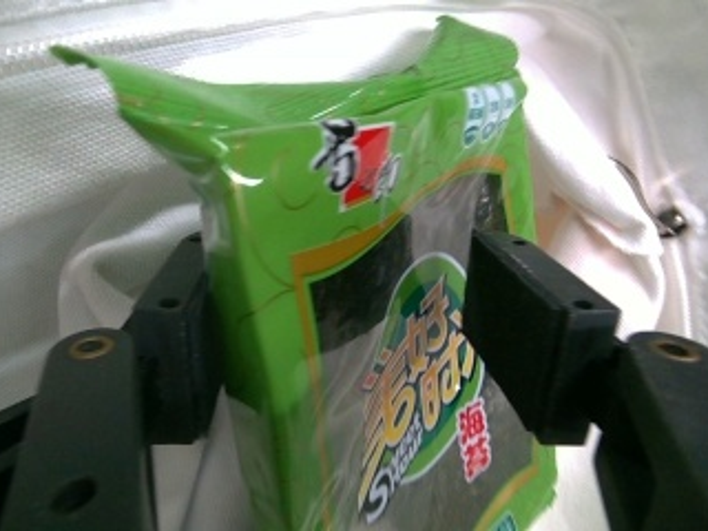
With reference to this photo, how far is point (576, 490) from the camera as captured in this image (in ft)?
0.53

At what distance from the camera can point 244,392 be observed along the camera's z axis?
0.07m

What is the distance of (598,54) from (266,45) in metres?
0.10

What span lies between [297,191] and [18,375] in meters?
0.08

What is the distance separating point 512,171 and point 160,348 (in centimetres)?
8.9

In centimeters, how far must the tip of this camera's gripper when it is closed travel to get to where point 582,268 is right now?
8.4

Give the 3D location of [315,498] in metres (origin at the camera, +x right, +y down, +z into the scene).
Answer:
(-0.006, 0.038, 0.077)

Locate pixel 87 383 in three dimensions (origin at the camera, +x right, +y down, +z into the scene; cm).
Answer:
(-3.4, 1.5, 5.8)

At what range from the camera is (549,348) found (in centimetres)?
7.9

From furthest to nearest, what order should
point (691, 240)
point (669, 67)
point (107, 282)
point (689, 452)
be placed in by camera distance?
point (691, 240), point (669, 67), point (107, 282), point (689, 452)

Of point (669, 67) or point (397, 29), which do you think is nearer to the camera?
point (397, 29)

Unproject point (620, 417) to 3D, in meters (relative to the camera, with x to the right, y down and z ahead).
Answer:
(0.039, 0.022, 0.073)

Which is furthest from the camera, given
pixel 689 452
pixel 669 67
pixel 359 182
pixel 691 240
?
pixel 691 240

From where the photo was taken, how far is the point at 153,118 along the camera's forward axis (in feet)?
0.20

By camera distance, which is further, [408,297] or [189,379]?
[408,297]

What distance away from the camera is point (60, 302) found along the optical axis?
0.10 m

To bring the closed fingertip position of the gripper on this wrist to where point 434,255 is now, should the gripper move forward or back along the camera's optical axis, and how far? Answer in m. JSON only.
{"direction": "back", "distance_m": 0.018}

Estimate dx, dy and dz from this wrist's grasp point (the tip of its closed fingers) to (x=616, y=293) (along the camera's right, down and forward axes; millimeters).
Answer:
(82, 1, 45)

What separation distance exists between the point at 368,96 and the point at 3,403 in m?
0.10

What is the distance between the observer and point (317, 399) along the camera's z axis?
7.7 cm

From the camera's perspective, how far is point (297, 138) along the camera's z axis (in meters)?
0.07

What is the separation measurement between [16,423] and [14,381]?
47mm

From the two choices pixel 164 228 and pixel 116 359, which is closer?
pixel 116 359

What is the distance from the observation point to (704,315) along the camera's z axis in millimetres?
156

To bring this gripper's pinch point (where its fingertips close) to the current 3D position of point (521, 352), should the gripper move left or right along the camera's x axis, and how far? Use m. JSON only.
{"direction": "right", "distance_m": 0.027}

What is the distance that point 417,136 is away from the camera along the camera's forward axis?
3.38 inches

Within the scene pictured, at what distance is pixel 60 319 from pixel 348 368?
6.7 cm
